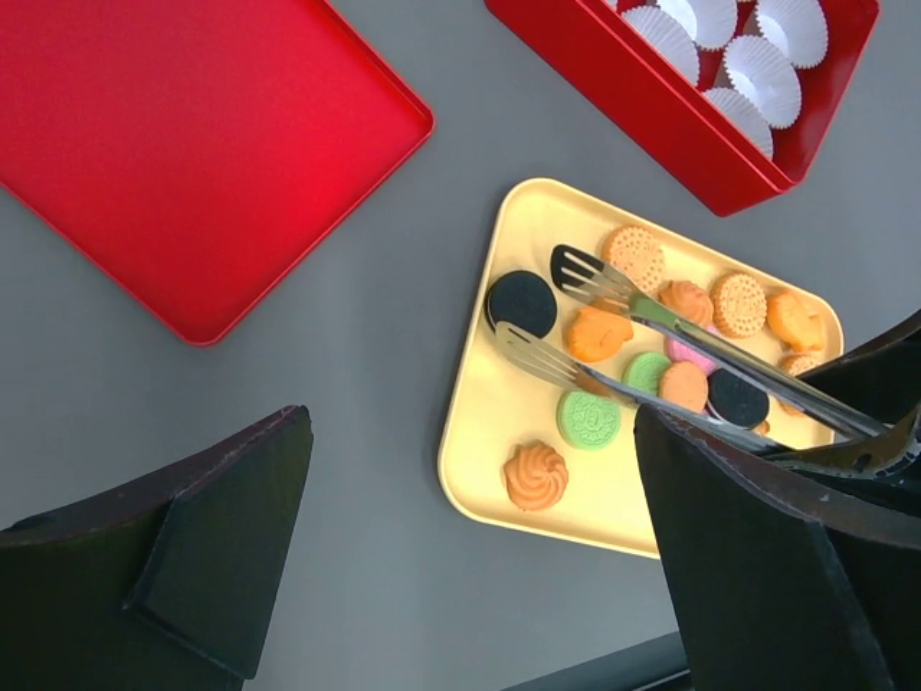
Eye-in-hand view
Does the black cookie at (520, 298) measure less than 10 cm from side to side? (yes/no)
yes
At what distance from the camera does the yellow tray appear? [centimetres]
approximately 35.1 cm
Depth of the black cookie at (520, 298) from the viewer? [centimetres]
approximately 34.9 cm
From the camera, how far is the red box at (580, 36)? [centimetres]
approximately 35.7 cm
